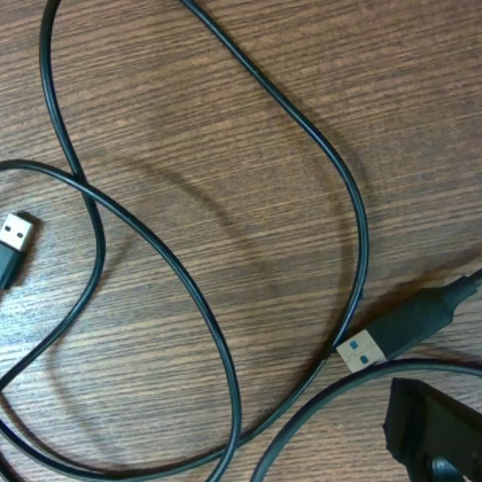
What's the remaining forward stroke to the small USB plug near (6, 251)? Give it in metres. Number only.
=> 0.088
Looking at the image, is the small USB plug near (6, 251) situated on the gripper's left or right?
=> left
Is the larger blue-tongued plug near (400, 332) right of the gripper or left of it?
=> right
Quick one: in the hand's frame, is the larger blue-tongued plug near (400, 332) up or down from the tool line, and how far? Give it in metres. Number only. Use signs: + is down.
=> 0.021
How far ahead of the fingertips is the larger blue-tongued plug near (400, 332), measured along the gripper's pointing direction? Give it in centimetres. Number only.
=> 5.2
